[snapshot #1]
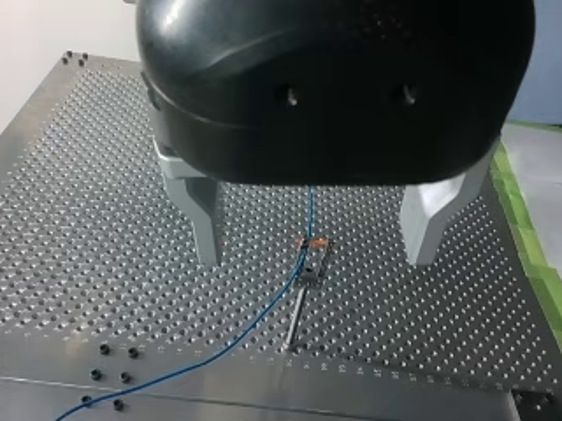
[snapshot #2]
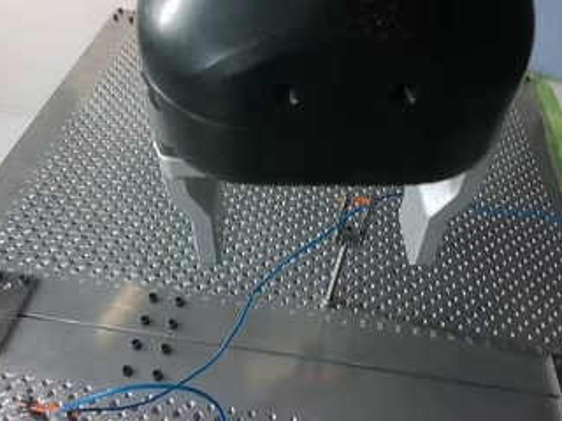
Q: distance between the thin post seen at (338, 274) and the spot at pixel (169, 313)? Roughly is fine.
roughly 19 cm
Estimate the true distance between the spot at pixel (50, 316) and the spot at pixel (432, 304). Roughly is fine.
roughly 43 cm
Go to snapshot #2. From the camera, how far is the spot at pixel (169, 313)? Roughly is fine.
roughly 58 cm
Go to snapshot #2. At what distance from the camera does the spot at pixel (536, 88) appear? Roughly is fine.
roughly 102 cm
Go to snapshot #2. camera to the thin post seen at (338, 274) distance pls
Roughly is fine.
roughly 58 cm
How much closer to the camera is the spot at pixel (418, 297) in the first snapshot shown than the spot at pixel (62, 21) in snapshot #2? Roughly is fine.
91 cm
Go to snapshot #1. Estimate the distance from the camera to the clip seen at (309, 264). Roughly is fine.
roughly 52 cm
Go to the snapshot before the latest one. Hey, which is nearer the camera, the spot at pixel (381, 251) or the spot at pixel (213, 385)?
the spot at pixel (213, 385)
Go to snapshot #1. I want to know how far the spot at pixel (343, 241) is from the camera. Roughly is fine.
roughly 75 cm
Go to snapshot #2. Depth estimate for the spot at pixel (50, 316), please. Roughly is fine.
roughly 56 cm
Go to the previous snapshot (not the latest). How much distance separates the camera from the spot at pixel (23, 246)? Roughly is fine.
roughly 65 cm
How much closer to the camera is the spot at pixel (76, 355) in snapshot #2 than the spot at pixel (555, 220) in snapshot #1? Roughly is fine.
33 cm
